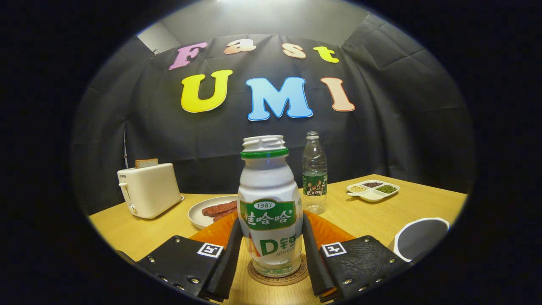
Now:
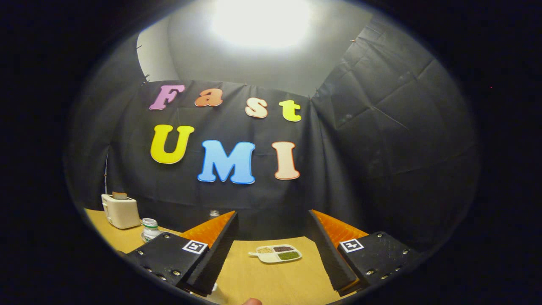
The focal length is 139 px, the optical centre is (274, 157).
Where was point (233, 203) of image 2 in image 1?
[294, 141]
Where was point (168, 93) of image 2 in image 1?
[189, 52]
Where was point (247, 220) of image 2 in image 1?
hidden
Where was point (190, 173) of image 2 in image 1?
[237, 115]
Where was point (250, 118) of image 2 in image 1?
[290, 59]
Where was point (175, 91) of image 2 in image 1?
[197, 48]
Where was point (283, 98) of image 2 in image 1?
[315, 44]
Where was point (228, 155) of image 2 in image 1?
[278, 89]
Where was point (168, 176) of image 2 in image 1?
[209, 125]
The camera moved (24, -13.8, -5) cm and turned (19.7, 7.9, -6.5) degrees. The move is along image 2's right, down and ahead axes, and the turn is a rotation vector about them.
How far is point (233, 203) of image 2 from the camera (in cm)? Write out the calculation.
Match in image 1: (294, 141)
Lens distortion: too large to triangulate
Estimated depth ≈ 71.4 cm
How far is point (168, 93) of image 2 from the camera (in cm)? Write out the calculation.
Match in image 1: (189, 52)
Lens distortion: too large to triangulate
Estimated depth ≈ 78.2 cm
